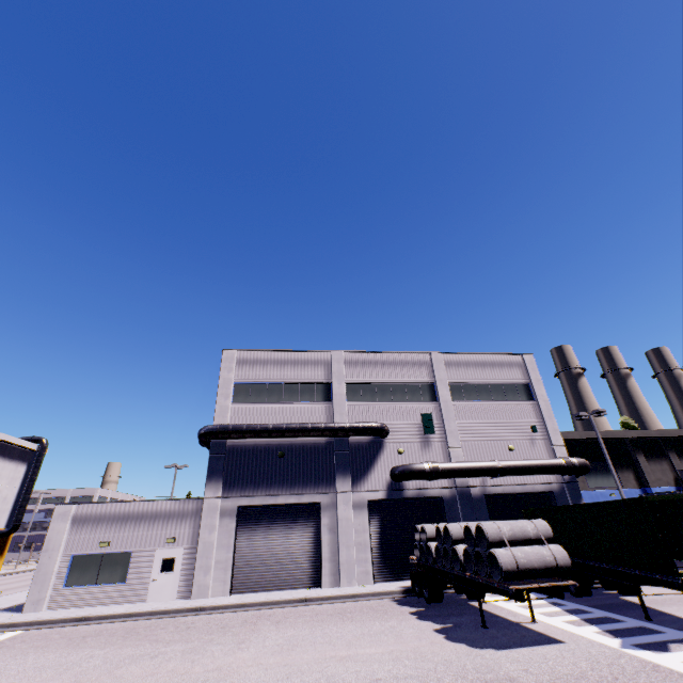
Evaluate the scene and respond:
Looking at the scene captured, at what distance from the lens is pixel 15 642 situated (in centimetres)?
1302

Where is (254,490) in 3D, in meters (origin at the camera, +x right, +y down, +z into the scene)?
(-5.40, 9.24, 21.19)

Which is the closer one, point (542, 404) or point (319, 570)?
point (319, 570)

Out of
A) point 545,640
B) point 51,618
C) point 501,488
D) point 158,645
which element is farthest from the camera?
point 501,488

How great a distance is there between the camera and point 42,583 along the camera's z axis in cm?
1766

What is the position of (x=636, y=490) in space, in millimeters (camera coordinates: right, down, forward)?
(30269, 15271, 35031)

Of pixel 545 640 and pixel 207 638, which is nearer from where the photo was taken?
pixel 545 640

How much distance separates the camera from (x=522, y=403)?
26469 mm

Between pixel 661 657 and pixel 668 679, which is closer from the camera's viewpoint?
pixel 668 679

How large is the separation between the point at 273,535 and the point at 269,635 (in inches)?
334

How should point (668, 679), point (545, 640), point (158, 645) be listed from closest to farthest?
point (668, 679), point (545, 640), point (158, 645)

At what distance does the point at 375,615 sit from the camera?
554 inches

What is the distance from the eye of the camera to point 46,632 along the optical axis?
564 inches

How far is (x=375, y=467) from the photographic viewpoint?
22750 mm

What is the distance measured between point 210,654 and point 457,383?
2173cm

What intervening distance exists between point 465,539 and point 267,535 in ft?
41.8

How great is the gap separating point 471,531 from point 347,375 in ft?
47.7

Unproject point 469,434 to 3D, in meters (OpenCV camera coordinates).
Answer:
(9.23, 6.75, 24.70)

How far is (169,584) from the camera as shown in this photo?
60.7ft

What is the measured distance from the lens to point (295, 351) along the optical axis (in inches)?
1025

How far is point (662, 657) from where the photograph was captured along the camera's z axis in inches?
336

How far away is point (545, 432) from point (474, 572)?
57.2 ft

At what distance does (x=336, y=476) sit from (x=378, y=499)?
302 cm
